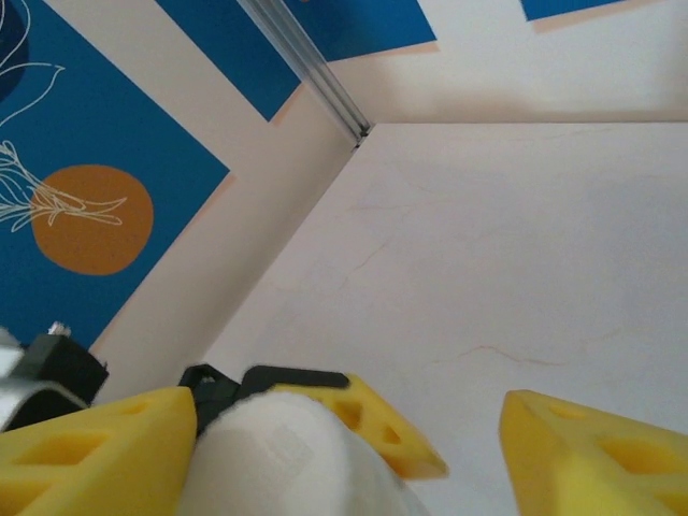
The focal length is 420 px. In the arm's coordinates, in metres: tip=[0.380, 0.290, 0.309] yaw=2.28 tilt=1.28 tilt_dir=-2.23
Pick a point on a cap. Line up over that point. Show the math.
Cap: pixel (285, 452)
Going straight down, the gripper lands at: (347, 408)
Error right in the picture ≈ -0.007 m
Error up in the picture ≈ -0.011 m
Picture right, in the arm's axes = (cos(yaw), sin(yaw)) = (cos(2.28), sin(2.28)) = (-0.651, 0.759)
Picture up, in the arm's axes = (-sin(yaw), cos(yaw)) = (-0.759, -0.651)
Move = error right × picture right + error up × picture up = -0.007 × (-0.651, 0.759) + (-0.011) × (-0.759, -0.651) = (0.013, 0.002) m
New position = tip + move = (0.380, 0.290) + (0.013, 0.002) = (0.393, 0.292) m
Length of the move = √(0.013² + 0.002²) = 0.013 m
Lined up before the move (within 0.02 m)? 0.013 < 0.02, so yes
